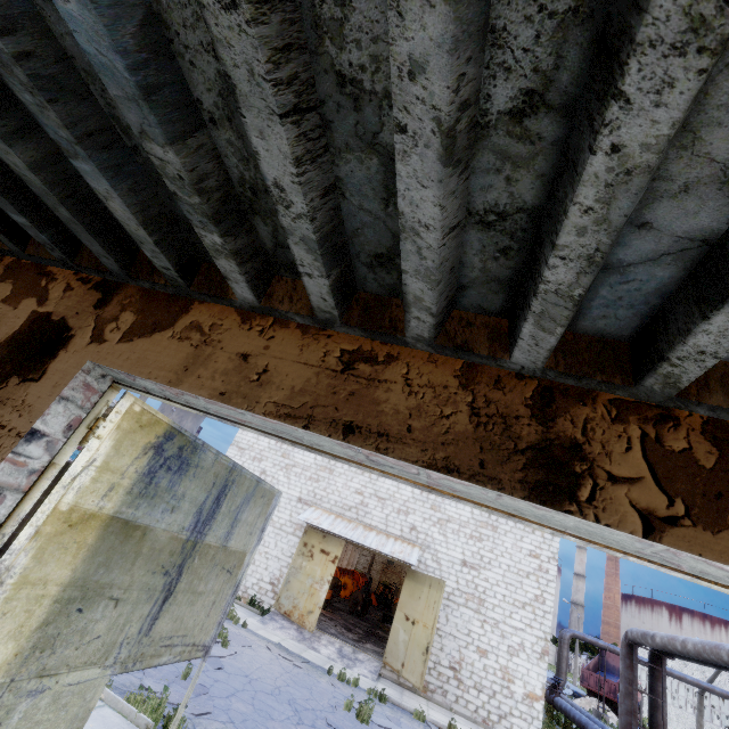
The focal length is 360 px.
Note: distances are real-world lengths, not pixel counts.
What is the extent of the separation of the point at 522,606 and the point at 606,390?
19233mm

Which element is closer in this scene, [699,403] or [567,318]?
[567,318]

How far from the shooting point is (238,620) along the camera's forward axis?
1422 centimetres

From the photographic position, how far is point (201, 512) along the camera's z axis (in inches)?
132

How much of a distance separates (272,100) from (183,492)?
3.05 m

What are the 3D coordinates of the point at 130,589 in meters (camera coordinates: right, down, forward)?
(-1.80, 1.73, 2.80)

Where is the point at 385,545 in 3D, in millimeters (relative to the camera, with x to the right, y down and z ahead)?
(1011, 8660, 17484)

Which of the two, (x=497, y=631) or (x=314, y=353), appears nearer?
(x=314, y=353)

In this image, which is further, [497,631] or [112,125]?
[497,631]

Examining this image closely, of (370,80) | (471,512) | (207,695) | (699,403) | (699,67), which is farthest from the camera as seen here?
(471,512)

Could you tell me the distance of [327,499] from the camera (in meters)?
20.0

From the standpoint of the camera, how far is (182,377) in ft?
6.78

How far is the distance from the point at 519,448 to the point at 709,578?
0.90 meters

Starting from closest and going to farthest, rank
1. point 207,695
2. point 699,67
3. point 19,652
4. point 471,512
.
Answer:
point 699,67, point 19,652, point 207,695, point 471,512

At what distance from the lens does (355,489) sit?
65.8ft

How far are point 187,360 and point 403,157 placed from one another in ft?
5.43

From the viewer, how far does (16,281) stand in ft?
8.96

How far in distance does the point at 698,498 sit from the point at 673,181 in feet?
3.94

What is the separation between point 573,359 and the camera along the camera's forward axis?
168 cm

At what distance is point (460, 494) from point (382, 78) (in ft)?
5.61

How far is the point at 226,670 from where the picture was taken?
32.1ft

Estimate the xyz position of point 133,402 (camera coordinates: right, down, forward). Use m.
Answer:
(-1.61, 0.27, 2.54)

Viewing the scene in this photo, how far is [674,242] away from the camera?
47.1 inches
